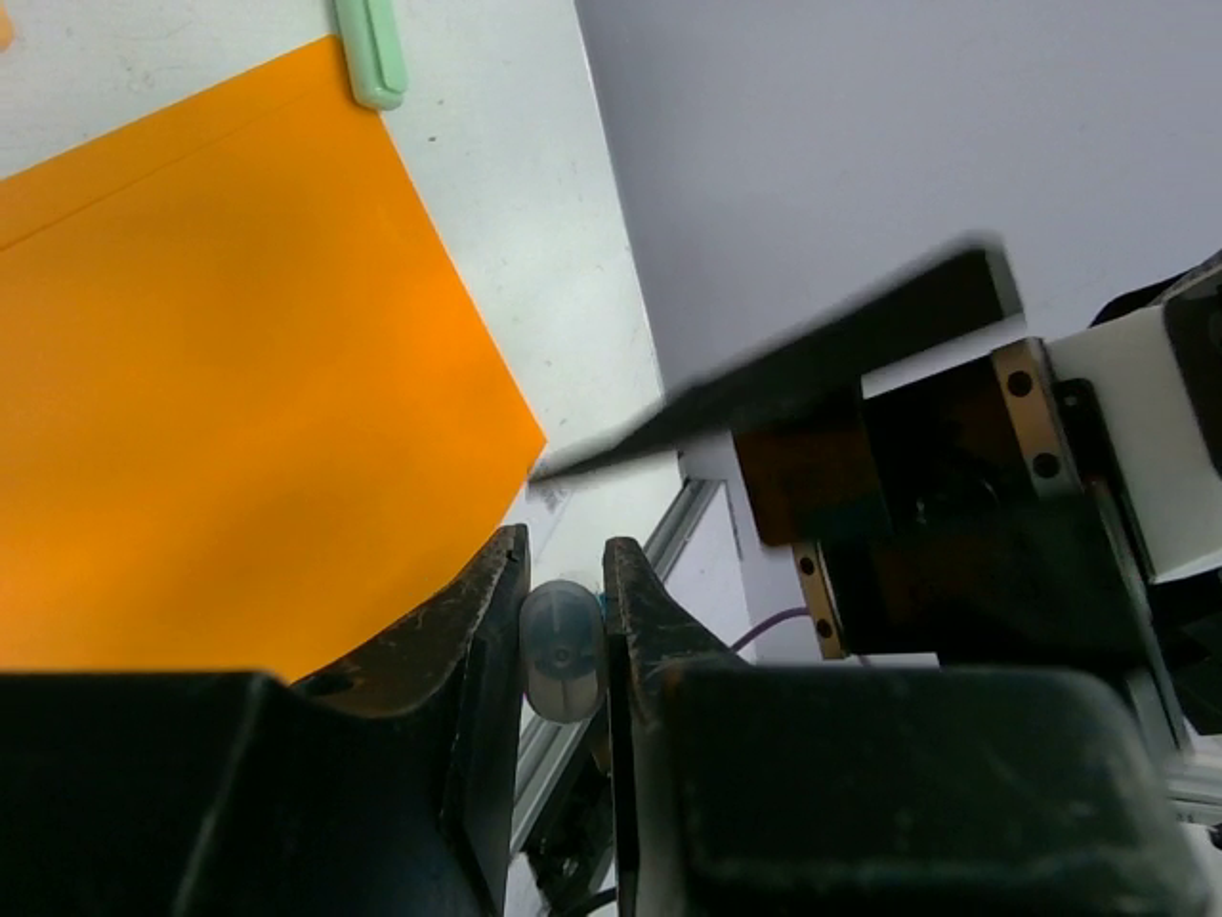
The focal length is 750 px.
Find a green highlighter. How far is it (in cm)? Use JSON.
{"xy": [369, 48], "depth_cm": 29.9}
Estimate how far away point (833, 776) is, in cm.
3.1
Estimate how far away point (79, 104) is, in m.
0.21
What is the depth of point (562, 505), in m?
0.43
